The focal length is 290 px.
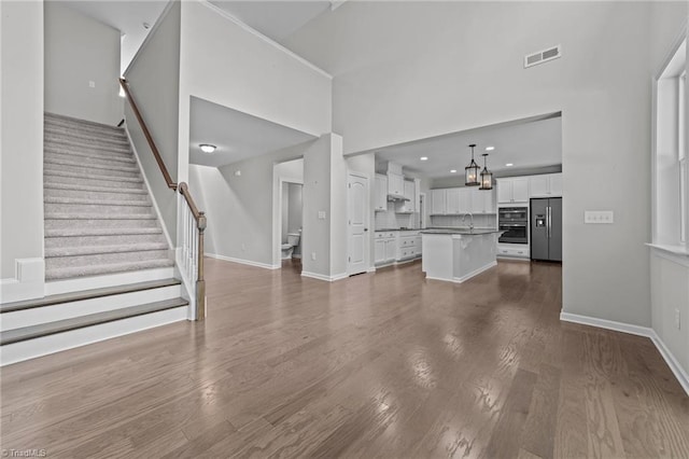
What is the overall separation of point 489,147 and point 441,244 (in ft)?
9.05

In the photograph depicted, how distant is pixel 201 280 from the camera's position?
304 centimetres

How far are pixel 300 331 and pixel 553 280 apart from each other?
4647 millimetres

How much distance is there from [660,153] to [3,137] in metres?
5.31

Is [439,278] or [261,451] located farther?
[439,278]

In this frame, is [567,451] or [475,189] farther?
[475,189]

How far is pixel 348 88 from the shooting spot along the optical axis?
5129 millimetres

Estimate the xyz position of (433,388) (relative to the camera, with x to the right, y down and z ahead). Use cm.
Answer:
(54, 97, 180)

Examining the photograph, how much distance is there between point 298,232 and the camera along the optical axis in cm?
836

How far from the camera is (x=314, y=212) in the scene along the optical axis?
17.7 feet

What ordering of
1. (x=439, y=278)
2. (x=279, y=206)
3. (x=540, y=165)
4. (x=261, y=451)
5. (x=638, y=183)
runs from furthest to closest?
1. (x=540, y=165)
2. (x=279, y=206)
3. (x=439, y=278)
4. (x=638, y=183)
5. (x=261, y=451)

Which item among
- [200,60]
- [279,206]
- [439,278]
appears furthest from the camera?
[279,206]

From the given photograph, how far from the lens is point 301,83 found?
15.9 feet

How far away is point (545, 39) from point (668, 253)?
8.08ft

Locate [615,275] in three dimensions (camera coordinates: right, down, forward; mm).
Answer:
(2572, 435, 2787)

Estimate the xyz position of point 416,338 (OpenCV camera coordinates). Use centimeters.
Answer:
(62, 95, 255)

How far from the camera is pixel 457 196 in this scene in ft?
30.7

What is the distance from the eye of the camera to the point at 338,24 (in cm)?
511

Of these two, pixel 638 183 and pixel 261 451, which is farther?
pixel 638 183

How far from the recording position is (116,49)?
20.2 feet

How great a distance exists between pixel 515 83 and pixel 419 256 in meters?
5.69

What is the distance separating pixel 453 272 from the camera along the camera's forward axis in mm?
4938

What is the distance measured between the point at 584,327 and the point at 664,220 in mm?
1148
